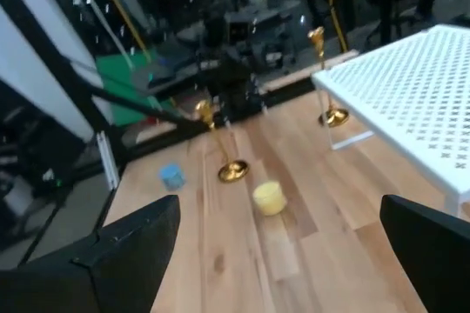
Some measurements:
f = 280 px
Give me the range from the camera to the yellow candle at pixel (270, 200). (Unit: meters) About 0.440m.
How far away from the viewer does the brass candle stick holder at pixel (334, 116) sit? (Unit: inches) About 24.8in.
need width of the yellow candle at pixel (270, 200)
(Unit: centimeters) About 4.4cm.
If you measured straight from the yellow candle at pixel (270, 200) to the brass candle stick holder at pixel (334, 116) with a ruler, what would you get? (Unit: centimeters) About 29.0cm.
